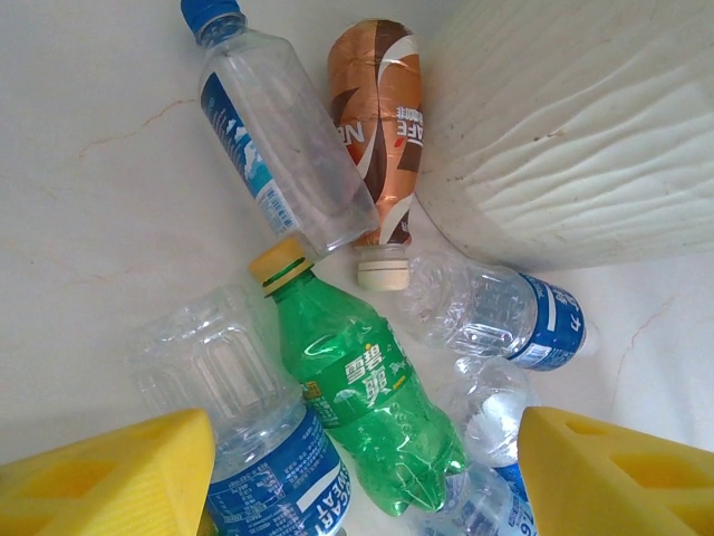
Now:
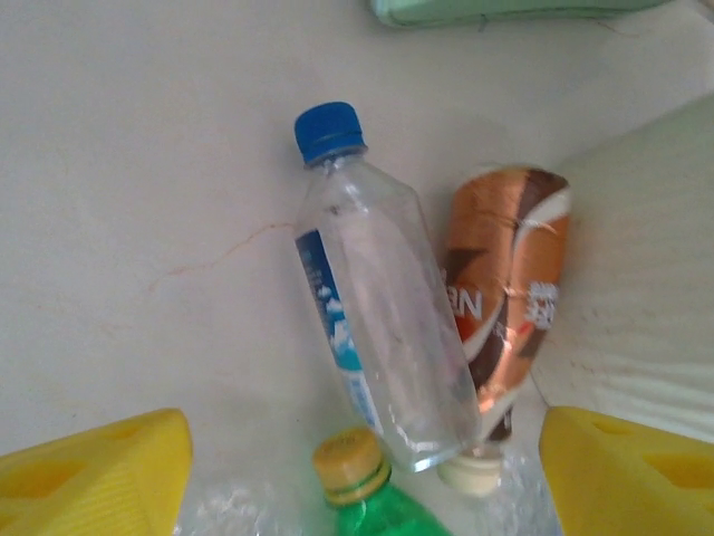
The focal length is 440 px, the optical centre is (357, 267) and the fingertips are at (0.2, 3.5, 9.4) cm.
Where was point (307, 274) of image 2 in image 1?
[214, 124]
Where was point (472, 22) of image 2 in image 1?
out of view
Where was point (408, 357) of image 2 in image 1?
[307, 162]
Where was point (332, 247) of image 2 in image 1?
[229, 82]
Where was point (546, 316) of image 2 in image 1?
[415, 135]
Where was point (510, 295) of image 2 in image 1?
[382, 117]
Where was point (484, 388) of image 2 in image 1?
[379, 199]
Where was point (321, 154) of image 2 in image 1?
[208, 21]
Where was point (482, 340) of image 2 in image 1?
[369, 158]
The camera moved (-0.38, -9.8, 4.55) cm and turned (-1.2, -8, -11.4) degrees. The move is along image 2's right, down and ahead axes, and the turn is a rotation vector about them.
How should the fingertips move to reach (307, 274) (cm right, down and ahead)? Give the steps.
Match in image 1: (214, 124)
Lens distortion: small
Without the rotation = (214, 124) rotated by (1.2, 8, 11.4) degrees = (309, 99)
Disparity in y = 99 − 274 = -175 px
Pixels from centre = 99 − 267 = -168 px
Depth = (focal length × move down − pixels from centre × move ahead) ÷ disparity = (440 × (-9.8) − (-168) × 4.55) ÷ (-175) = (-4312 − (-764.4)) ÷ (-175) = -3547.6 ÷ (-175) = 20.3 cm
Right of the camera = (x − centre x) × depth ÷ focal length = (307 − 357) × 20.3 ÷ 440 = -2.3 cm
Down from the camera = (y − centre y) × depth ÷ focal length = (274 − 267) × 20.3 ÷ 440 = 0.3 cm
Offset = (right, down, depth) − fingertips = (-2.3, 0.3, 20.3) − (0.2, 3.5, 9.4) = (-2.5, -3.2, 10.9) cm
Is that point where the fingertips would close? no
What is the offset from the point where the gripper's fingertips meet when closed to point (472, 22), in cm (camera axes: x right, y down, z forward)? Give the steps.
Match in image 1: out of view, so can't triangulate
Depth by eye ≈ 26.3 cm
Right of the camera ≈ 6.9 cm
Down from the camera ≈ -14.8 cm
Offset = (right, down, depth) − fingertips = (6.9, -14.8, 26.3) − (0.2, 3.5, 9.4) = (6.7, -18.3, 16.9) cm
Is that point where the fingertips would close? no
